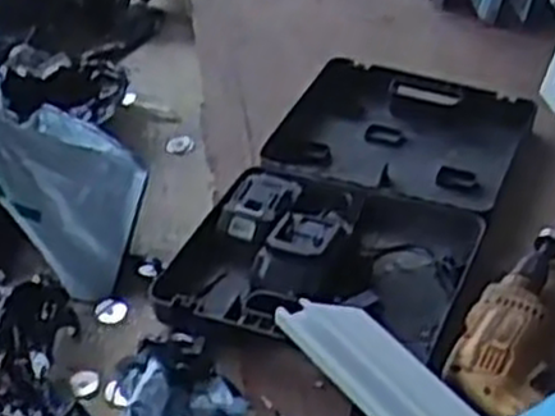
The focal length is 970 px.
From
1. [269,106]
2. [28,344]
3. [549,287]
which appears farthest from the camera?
[269,106]

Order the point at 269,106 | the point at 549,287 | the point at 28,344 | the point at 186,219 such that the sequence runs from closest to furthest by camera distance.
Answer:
the point at 28,344 < the point at 549,287 < the point at 186,219 < the point at 269,106

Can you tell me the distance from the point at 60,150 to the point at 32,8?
0.522 meters

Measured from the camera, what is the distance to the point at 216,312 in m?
1.072

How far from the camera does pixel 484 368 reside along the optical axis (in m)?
0.935

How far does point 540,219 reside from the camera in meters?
1.157

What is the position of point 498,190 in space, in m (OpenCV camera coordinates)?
(0.275, -0.022, 1.198)

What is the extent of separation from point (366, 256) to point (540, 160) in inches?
11.65

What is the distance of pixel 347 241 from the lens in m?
1.124

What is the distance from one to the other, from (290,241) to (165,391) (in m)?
0.232

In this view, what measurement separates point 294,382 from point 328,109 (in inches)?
19.18

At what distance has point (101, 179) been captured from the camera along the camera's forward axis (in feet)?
3.794

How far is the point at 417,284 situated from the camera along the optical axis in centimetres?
109.5

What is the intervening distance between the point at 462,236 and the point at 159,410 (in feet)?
1.364

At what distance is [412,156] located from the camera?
50.22 inches

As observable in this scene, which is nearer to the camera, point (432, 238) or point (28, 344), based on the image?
point (28, 344)

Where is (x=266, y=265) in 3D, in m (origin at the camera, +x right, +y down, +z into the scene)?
(-0.012, 0.063, 1.071)

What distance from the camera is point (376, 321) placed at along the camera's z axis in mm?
1008

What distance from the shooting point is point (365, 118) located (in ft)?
4.458

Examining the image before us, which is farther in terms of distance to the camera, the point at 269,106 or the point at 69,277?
the point at 269,106

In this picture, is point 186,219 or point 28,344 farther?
point 186,219

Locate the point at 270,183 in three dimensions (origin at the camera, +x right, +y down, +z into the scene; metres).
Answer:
(-0.009, -0.030, 1.205)

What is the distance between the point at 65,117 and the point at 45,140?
135mm
